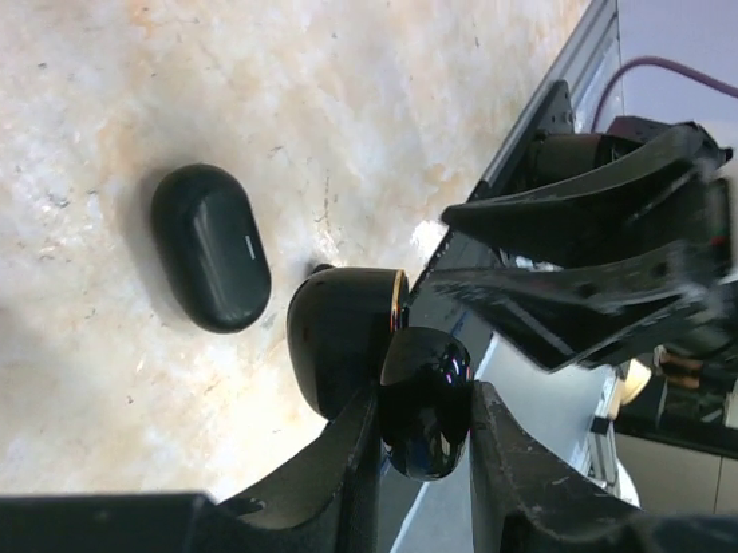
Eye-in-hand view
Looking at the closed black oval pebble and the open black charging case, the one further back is the closed black oval pebble.
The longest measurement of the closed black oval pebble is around 6 cm.
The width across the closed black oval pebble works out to 4 cm.
